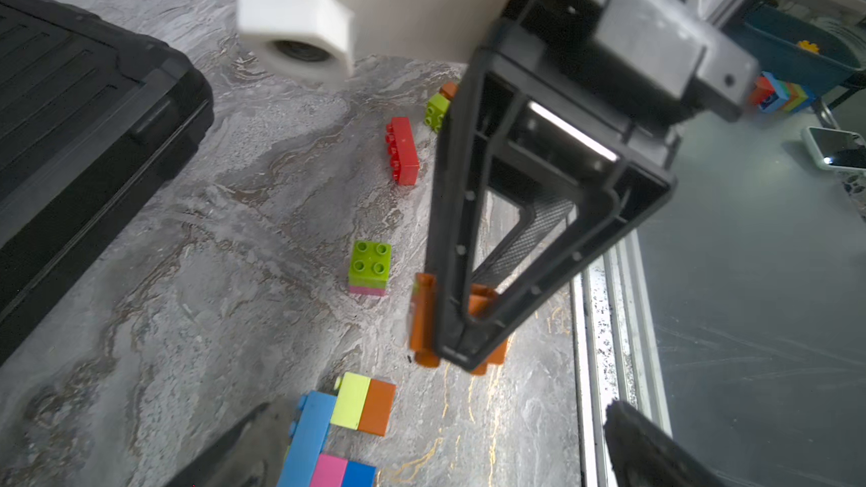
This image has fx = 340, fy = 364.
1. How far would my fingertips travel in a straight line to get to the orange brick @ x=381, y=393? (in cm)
16.3 cm
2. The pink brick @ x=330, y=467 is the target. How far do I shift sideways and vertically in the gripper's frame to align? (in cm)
7.4 cm to the left, 13.5 cm down
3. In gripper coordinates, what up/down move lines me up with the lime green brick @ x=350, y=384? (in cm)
11.0 cm down
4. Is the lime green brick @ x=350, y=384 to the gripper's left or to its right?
Left
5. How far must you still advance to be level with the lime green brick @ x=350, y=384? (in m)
0.105 m
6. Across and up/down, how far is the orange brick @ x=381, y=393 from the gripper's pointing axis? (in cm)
4.6 cm to the left, 11.7 cm down
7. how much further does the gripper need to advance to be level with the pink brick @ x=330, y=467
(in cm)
6.7 cm
